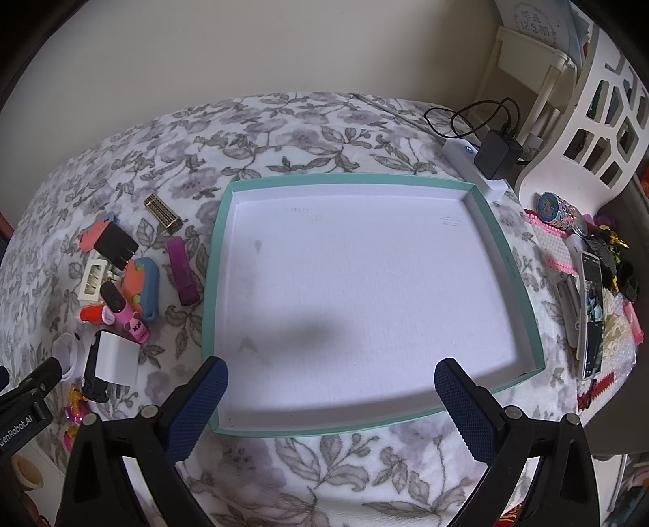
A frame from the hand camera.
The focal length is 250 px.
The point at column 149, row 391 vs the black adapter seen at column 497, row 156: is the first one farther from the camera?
no
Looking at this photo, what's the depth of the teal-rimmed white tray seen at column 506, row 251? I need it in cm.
22.4
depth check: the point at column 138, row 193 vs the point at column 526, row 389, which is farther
point at column 138, row 193
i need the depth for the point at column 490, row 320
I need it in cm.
21.4
